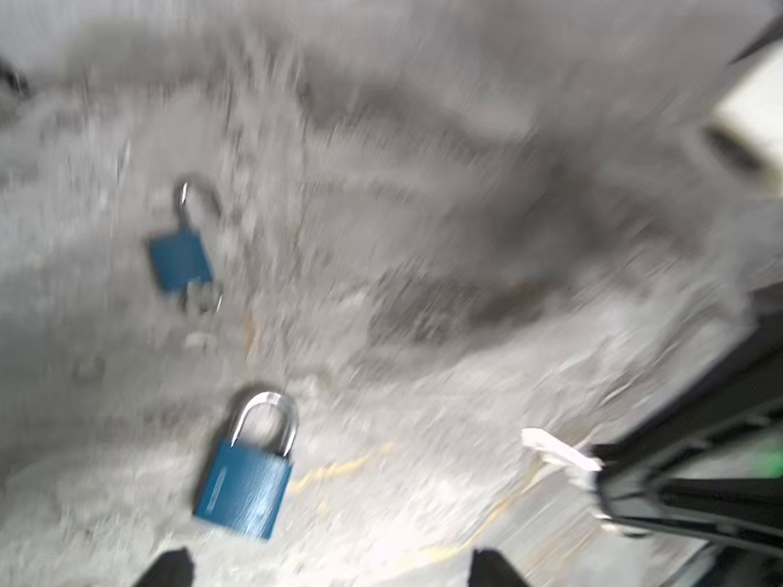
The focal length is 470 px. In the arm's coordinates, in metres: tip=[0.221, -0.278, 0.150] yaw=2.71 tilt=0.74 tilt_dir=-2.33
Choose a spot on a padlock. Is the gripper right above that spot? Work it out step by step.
Padlock: at (250, 474)
Where the gripper would land: (252, 501)
Gap right in the image ≈ -0.001 m
Gap up in the image ≈ 0.010 m
Image right, in the arm's axes = (cos(yaw), sin(yaw)) = (cos(2.71), sin(2.71)) = (-0.908, 0.418)
Image up, in the arm's axes = (-sin(yaw), cos(yaw)) = (-0.418, -0.908)
Move = gap right · image right + gap up · image up = -0.001 · (-0.908, 0.418) + 0.010 · (-0.418, -0.908) = (-0.003, -0.009) m
Target = tip + move = (0.221, -0.278) + (-0.003, -0.009) = (0.218, -0.287) m
Length of the move = √((-0.003)² + (-0.009)²) = 0.009 m
Lined up (within 0.02 m)? 0.009 < 0.02, so yes
